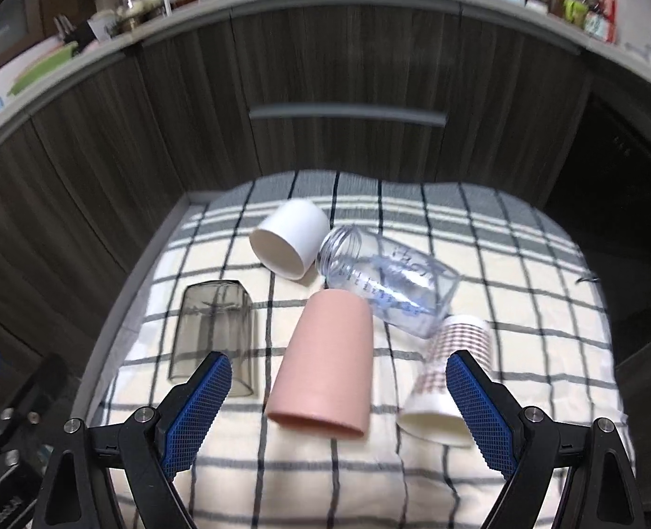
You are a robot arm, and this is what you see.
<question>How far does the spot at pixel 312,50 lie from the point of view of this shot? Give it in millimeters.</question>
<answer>622 millimeters</answer>
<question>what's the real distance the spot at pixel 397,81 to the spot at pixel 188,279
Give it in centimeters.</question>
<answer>70.4 centimeters</answer>
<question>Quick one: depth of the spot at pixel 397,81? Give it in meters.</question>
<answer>0.652 meters</answer>
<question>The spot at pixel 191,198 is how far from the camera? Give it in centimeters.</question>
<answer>116.2 centimeters</answer>
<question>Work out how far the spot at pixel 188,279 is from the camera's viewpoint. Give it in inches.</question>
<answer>12.7 inches</answer>
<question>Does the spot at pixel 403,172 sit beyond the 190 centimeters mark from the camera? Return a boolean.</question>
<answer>false</answer>
